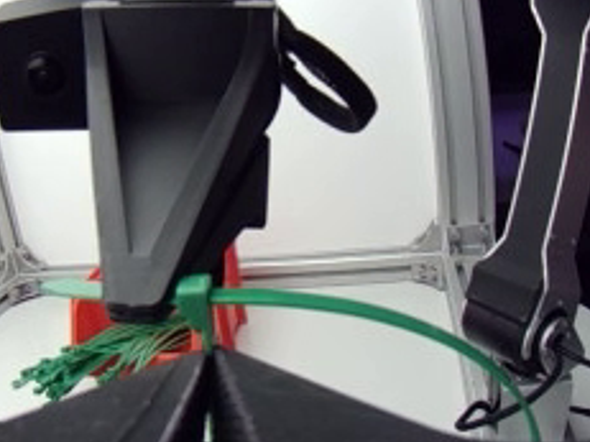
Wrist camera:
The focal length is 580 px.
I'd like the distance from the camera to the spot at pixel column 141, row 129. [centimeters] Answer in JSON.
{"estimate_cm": 12.8}

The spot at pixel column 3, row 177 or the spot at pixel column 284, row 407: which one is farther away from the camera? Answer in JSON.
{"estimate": "spot at pixel column 3, row 177"}

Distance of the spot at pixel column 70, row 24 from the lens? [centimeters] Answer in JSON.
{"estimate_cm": 16.8}

